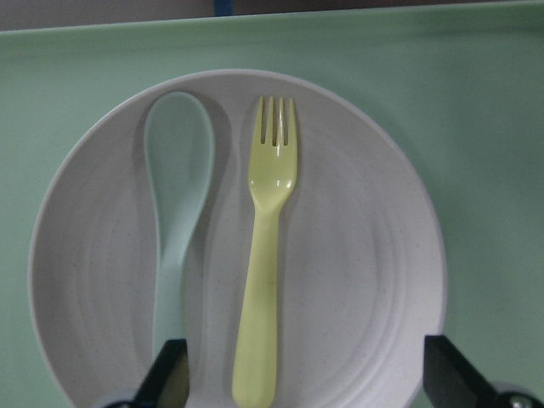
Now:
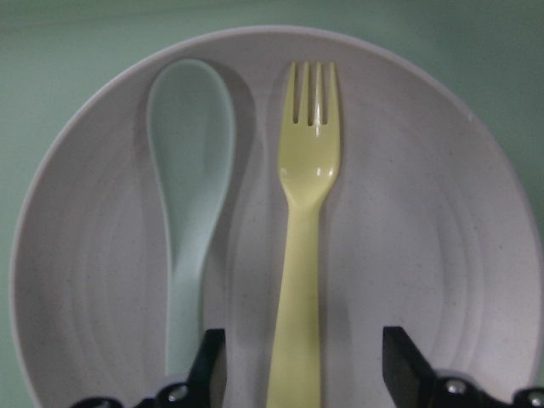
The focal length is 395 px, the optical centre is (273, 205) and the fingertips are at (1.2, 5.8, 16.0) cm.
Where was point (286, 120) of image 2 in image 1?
[255, 141]
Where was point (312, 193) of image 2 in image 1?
[274, 199]
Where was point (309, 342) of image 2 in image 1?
[268, 319]
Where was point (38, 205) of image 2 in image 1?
[55, 203]
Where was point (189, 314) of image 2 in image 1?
[173, 294]
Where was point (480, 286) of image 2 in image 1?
[403, 277]
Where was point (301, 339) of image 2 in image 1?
[262, 316]
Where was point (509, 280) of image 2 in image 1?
[423, 271]
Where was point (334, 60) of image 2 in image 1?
[293, 97]
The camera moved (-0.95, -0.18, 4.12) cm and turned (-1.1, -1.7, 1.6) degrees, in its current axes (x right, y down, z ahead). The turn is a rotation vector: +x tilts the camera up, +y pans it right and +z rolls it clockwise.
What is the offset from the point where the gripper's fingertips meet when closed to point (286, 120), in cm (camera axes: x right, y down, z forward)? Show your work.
Same point in image 1: (255, 141)
Lens distortion: small
Without the rotation = (255, 141) rotated by (1.1, 1.7, -1.6) degrees = (265, 134)
Shift in x = 265 - 286 = -21 px
Pixels from centre = 265 - 273 = -8 px
Depth = (focal length * move right - pixels from centre * move ahead) / shift = (395 * (-0.95) - (-8) * 4.12) / (-21) = (-375.25 - (-32.96)) / (-21) = -342.29 / (-21) = 16.3 cm
Right of the camera = (x - centre x) * depth / focal length = (286 - 273) * 16.3 / 395 = 0.5 cm
Down from the camera = (y - centre y) * depth / focal length = (120 - 205) * 16.3 / 395 = -3.5 cm
Offset = (right, down, depth) - fingertips = (0.5, -3.5, 16.3) - (1.2, 5.8, 16.0) = (-0.7, -9.3, 0.3) cm
If I closed now, would that point be between the fingertips? no
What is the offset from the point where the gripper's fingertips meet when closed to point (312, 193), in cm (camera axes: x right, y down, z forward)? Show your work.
Same point in image 1: (274, 199)
Lens distortion: small
Without the rotation = (274, 199) rotated by (1.1, 1.7, -1.6) degrees = (285, 191)
Shift in x = 285 - 312 = -27 px
Pixels from centre = 285 - 273 = 12 px
Depth = (focal length * move right - pixels from centre * move ahead) / shift = (395 * (-0.95) - 12 * 4.12) / (-27) = (-375.25 - 49.44) / (-27) = -424.69 / (-27) = 15.7 cm
Right of the camera = (x - centre x) * depth / focal length = (312 - 273) * 15.7 / 395 = 1.6 cm
Down from the camera = (y - centre y) * depth / focal length = (193 - 205) * 15.7 / 395 = -0.5 cm
Offset = (right, down, depth) - fingertips = (1.6, -0.5, 15.7) - (1.2, 5.8, 16.0) = (0.4, -6.3, -0.3) cm
If I closed now, would that point be between the fingertips? no
